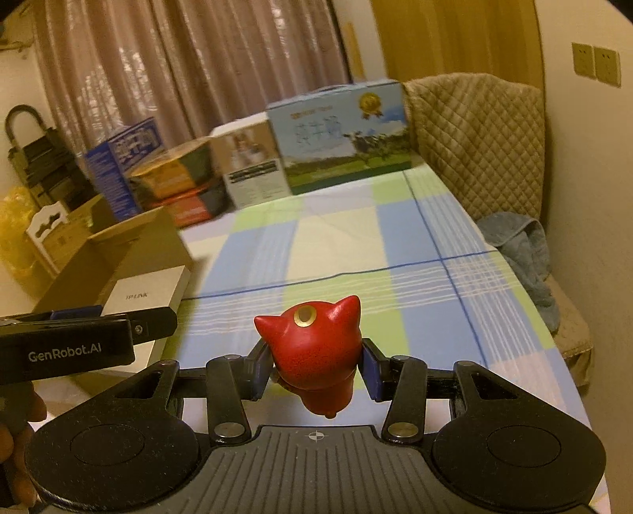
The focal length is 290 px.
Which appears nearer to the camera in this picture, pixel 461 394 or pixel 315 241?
pixel 461 394

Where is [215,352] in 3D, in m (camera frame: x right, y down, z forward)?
(-0.127, 0.099, 0.351)

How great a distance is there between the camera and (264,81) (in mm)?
1251

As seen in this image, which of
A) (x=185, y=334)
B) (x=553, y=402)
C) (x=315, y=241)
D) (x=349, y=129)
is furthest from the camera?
(x=349, y=129)

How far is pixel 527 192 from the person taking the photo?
67.2cm

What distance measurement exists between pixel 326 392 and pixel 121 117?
1926 millimetres

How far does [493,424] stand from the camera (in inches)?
2.08

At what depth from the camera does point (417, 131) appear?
2.045ft

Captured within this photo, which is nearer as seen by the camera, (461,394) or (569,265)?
(461,394)

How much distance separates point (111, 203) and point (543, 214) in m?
1.283

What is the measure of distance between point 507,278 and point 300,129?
0.454m

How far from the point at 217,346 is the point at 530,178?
2.854 feet

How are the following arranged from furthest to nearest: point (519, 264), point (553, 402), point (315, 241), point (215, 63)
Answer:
1. point (215, 63)
2. point (519, 264)
3. point (315, 241)
4. point (553, 402)

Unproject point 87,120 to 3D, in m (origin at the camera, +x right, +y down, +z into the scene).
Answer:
(-1.458, -0.978, 1.273)

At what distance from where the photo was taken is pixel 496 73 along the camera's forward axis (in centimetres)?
54.5

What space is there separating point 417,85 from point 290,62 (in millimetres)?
921

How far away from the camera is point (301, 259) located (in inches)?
17.91

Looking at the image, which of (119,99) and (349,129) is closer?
(349,129)

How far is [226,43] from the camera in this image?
1141 mm

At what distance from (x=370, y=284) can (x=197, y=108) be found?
1.423 meters

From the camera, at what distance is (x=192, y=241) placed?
0.595 meters

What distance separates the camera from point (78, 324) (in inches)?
3.87

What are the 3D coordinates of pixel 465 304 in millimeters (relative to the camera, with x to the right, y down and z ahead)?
(174, 36, 314)
